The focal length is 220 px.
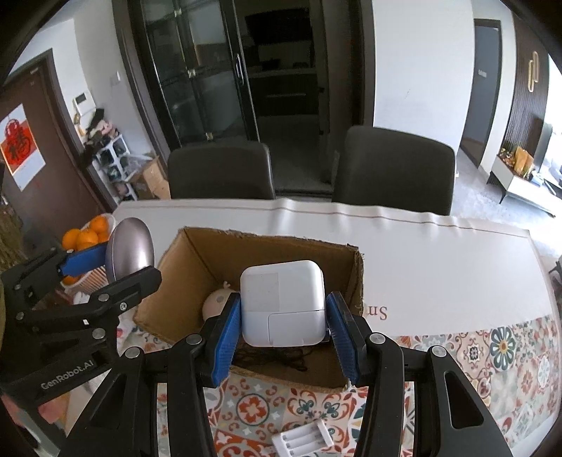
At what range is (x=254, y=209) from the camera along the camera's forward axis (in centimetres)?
51.1

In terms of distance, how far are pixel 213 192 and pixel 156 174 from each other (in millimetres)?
1308

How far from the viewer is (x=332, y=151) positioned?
1.449 metres

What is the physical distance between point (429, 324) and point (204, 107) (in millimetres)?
1615

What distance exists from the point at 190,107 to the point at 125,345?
4.934 ft

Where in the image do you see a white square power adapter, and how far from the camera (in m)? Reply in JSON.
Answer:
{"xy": [282, 302], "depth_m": 0.103}

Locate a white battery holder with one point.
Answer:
(301, 439)

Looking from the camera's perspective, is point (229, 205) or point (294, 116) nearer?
point (229, 205)

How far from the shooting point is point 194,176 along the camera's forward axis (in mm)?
587

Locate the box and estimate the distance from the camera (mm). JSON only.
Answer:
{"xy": [182, 267], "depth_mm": 281}

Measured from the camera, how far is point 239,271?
317 millimetres

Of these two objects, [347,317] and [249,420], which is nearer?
[347,317]

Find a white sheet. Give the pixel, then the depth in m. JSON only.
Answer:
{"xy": [438, 260], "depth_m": 0.359}

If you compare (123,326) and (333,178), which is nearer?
(123,326)

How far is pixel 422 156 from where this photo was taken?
0.507 metres

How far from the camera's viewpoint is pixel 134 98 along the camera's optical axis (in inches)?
40.36

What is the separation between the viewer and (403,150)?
1.716 feet

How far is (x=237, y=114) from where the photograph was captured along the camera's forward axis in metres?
1.225

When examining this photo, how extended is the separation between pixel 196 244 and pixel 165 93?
1531mm

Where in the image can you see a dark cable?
(274, 357)

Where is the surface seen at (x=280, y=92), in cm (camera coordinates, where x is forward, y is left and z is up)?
(251.2, 5.3, 209.1)

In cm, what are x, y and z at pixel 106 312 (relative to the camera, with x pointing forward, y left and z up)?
(8.0, 9.2, -3.7)
